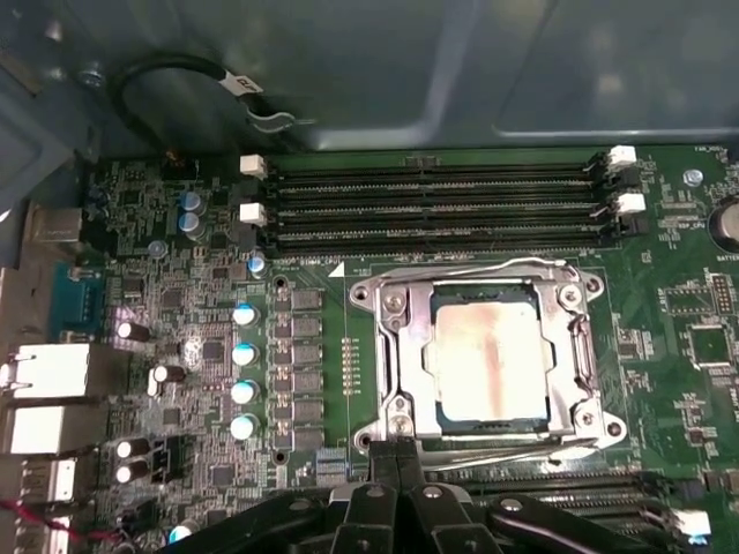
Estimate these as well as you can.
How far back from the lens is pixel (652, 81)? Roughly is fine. ~0.16 m
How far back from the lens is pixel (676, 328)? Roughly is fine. ~0.18 m
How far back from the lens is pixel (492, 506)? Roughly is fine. ~0.11 m
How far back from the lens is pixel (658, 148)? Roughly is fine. ~0.20 m
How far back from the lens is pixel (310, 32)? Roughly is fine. ~0.14 m
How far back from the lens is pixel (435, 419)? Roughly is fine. ~0.17 m
